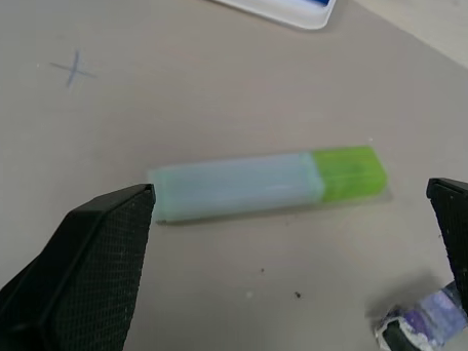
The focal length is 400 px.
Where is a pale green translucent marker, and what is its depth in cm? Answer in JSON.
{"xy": [209, 189], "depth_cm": 17.3}
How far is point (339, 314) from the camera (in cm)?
16.0
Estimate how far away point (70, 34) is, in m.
0.243
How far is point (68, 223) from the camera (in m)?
0.072
